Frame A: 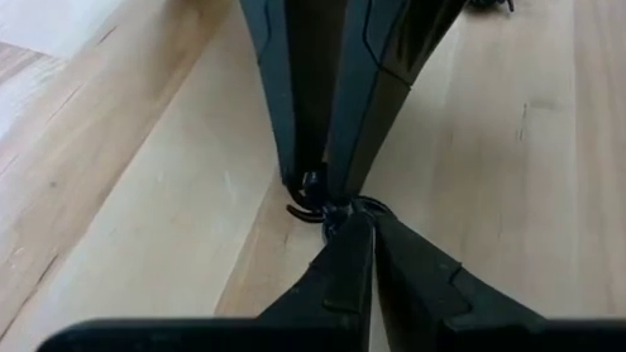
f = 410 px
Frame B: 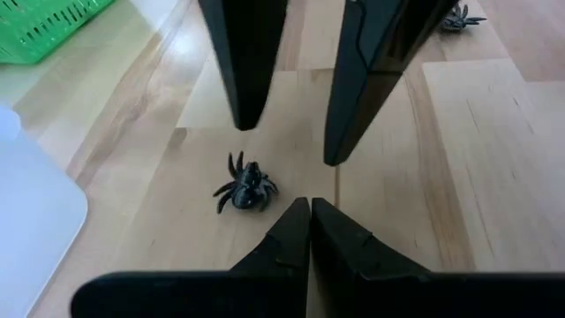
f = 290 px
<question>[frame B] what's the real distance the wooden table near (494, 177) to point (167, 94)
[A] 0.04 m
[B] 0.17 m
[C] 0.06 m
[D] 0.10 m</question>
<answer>[B] 0.17 m</answer>
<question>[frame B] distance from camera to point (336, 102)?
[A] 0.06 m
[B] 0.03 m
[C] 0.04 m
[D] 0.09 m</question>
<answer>[D] 0.09 m</answer>
